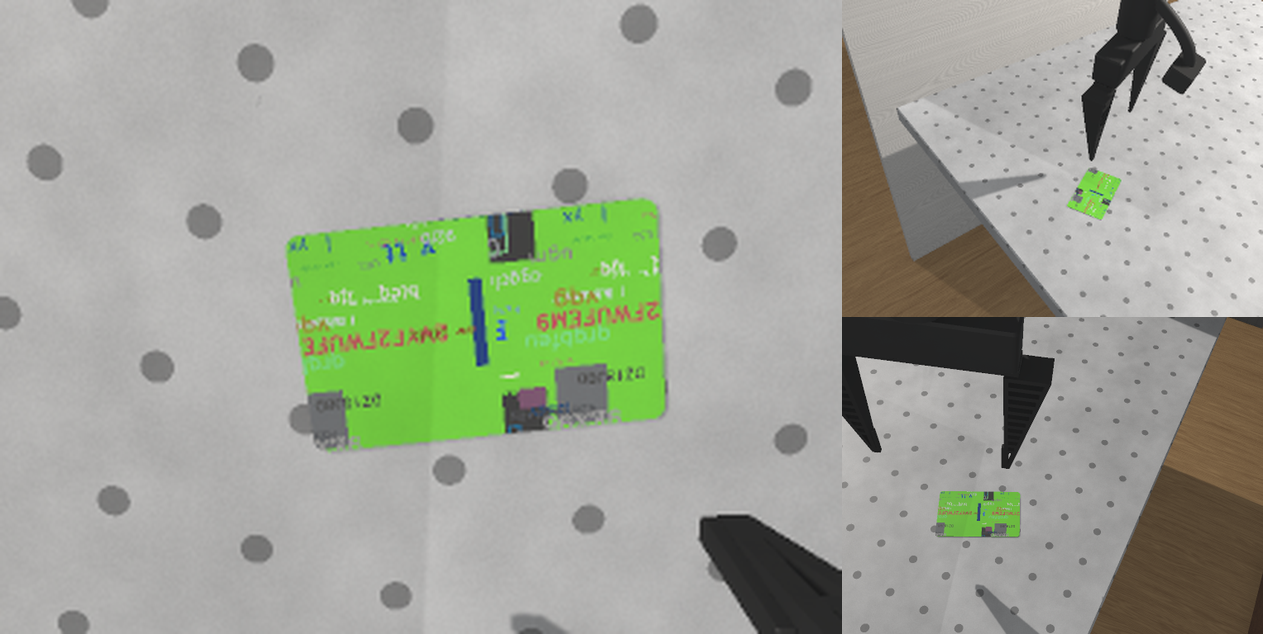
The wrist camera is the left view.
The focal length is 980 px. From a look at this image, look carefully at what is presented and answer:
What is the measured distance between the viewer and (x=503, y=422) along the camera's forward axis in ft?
0.785

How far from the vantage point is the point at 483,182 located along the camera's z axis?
22.4 cm

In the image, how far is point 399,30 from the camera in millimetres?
215

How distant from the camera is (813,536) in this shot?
249 mm

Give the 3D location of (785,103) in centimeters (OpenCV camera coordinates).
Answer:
(8.1, -4.8, 21.9)

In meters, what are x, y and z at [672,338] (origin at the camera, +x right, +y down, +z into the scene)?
(0.060, 0.005, 0.234)

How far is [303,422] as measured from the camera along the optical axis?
24.0 centimetres

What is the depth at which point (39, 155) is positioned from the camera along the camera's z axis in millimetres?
222

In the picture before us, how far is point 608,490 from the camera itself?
0.245 meters

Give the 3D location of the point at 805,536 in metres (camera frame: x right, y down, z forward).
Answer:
(0.098, 0.056, 0.249)

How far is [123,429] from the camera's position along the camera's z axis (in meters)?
0.240

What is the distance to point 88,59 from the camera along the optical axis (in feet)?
0.711
